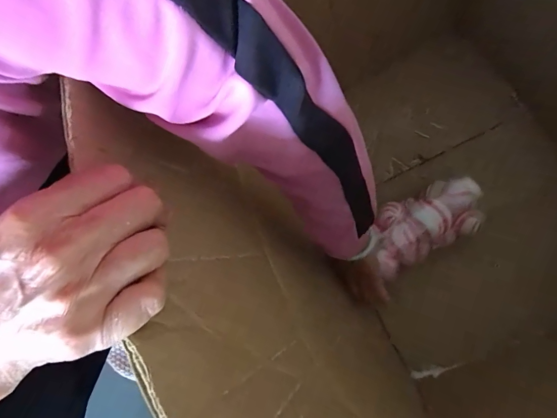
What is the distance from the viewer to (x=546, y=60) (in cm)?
60.5

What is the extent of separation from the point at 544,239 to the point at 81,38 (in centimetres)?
85.6

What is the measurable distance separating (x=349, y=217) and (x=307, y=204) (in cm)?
4.8

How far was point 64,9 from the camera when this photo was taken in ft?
0.370

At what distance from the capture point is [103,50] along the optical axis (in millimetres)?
129

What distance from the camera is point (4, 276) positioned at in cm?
14.9

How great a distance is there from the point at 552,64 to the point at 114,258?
765 mm

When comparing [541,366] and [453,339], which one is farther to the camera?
[453,339]

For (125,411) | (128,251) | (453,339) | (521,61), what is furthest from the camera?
(125,411)

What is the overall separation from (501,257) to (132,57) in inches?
33.65

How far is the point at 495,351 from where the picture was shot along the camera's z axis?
75.2cm

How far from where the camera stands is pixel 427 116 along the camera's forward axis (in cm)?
68.5

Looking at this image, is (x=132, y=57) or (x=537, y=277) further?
(x=537, y=277)

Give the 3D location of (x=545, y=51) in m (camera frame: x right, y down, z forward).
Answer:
(0.468, -0.277, 0.598)

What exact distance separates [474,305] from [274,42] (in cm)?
83.7

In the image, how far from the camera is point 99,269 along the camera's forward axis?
155 millimetres

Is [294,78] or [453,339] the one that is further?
[453,339]

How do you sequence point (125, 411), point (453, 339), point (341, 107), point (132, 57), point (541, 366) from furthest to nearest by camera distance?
point (125, 411) > point (453, 339) > point (541, 366) > point (341, 107) > point (132, 57)

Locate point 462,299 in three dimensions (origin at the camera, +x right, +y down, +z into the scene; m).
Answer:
(0.436, 0.215, 0.807)

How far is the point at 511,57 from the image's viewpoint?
0.637m

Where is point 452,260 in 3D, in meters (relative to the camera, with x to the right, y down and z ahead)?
(0.424, 0.125, 0.829)

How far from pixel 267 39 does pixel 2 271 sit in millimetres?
156

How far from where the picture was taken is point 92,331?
15.1 centimetres
